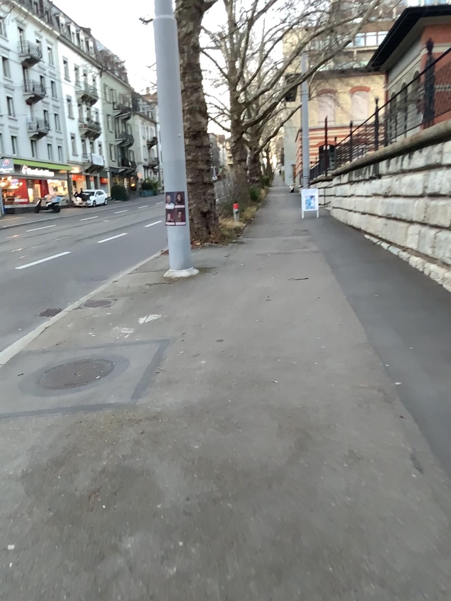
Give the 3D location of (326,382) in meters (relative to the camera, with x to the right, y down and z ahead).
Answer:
(0.79, 0.69, 3.87)

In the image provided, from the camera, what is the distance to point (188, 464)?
2883mm

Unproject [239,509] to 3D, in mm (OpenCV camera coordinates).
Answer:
(74, 1056, 2434)

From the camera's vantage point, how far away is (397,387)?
3.66 m

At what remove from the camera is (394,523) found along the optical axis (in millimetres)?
2256

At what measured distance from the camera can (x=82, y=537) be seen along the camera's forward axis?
2346 mm

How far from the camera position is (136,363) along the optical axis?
459 centimetres

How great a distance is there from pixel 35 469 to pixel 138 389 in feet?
3.84

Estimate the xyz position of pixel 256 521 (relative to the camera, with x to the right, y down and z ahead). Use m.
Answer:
(0.15, 1.07, 2.34)

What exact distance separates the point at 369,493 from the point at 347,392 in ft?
4.03

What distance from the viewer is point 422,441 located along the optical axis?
2.91 meters

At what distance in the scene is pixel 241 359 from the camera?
449cm

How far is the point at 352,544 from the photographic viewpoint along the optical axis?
215cm

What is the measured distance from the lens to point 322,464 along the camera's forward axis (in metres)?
2.76

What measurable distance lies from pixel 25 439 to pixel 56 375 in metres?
1.15

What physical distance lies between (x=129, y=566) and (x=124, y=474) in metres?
0.74

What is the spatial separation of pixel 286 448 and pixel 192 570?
1.05 m
